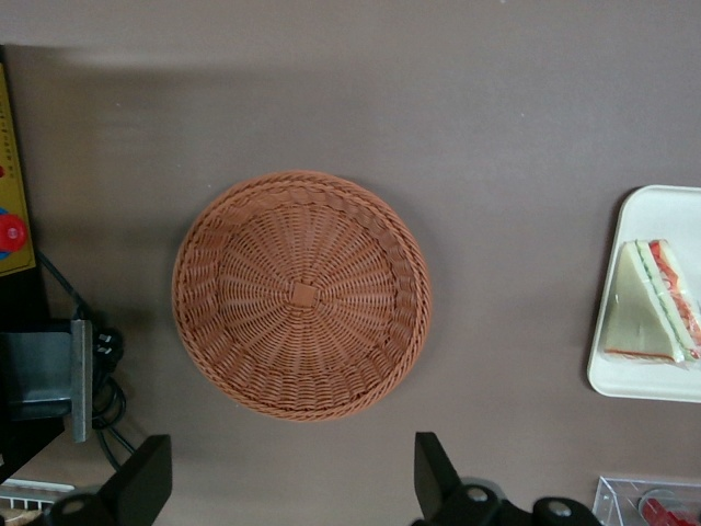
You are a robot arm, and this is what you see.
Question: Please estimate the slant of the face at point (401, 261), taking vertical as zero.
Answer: around 28 deg

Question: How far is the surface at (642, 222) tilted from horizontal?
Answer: around 2 deg

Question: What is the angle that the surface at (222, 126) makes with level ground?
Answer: around 0 deg

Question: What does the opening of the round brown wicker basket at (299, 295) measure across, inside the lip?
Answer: around 27.4 cm

